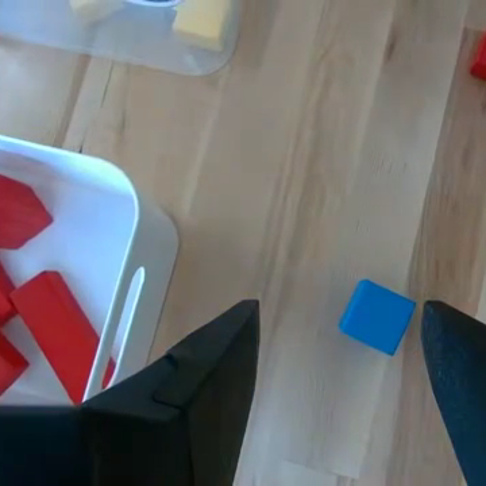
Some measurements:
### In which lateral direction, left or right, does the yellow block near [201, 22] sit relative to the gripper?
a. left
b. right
a.

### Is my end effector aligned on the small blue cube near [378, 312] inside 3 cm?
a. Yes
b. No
b.

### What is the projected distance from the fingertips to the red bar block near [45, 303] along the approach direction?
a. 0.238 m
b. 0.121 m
b.

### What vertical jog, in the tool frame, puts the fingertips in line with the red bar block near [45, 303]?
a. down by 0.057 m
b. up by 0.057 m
a.

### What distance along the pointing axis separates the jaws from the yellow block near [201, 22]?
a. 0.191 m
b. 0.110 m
a.

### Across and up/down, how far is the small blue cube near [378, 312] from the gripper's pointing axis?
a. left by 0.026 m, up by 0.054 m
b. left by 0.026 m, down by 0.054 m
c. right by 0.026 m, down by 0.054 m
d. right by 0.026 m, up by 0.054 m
c.

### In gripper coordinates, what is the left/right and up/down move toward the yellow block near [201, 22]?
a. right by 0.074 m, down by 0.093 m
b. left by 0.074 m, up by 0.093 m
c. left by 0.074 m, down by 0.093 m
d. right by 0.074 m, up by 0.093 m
b.

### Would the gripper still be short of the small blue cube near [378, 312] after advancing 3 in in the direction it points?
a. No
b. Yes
b.

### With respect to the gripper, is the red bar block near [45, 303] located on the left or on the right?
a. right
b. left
b.

